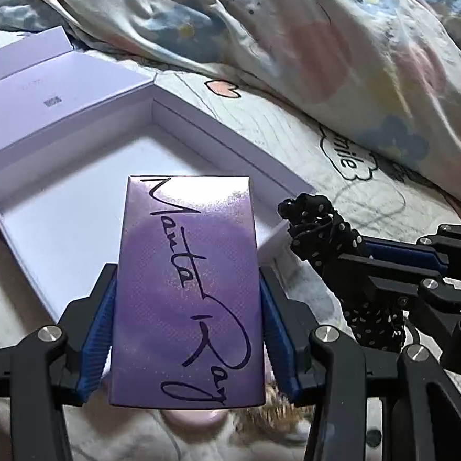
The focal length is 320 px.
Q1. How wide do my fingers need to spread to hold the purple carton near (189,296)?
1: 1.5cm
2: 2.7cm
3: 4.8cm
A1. 3: 4.8cm

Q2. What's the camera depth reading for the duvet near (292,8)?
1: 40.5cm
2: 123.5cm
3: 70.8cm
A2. 1: 40.5cm

